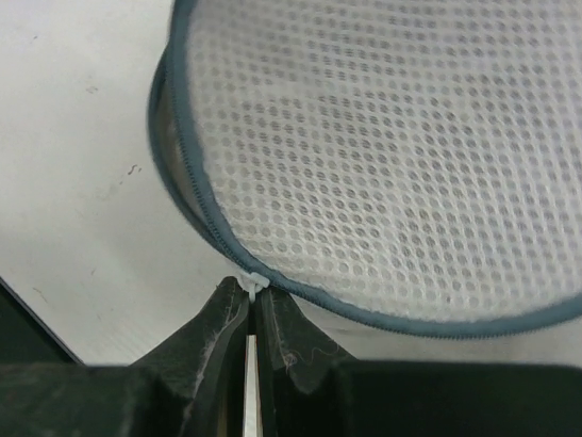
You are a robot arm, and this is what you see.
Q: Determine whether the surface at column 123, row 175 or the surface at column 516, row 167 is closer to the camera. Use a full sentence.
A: Looking at the surface at column 123, row 175 and the surface at column 516, row 167, the camera sits closer to the surface at column 516, row 167.
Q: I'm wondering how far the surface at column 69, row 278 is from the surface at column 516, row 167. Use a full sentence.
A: As the crow flies, the surface at column 516, row 167 to the surface at column 69, row 278 is 25.5cm.
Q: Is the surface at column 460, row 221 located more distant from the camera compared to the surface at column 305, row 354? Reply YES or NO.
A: YES
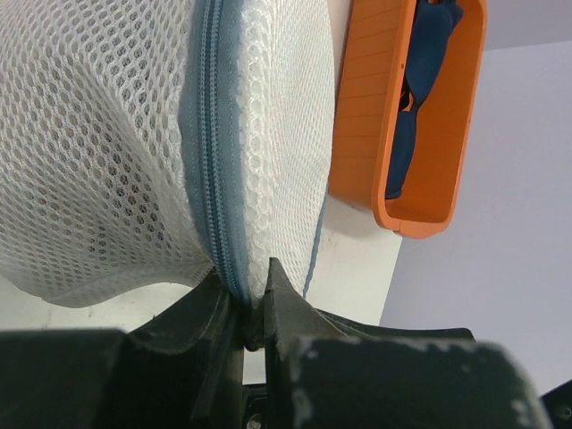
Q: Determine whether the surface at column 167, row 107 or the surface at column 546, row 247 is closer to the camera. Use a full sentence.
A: Looking at the surface at column 167, row 107 and the surface at column 546, row 247, the camera sits closer to the surface at column 167, row 107.
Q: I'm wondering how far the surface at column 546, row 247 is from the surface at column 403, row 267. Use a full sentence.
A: As the crow flies, the surface at column 403, row 267 to the surface at column 546, row 247 is 25.5cm.
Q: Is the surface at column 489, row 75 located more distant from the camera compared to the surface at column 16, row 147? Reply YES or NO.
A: YES
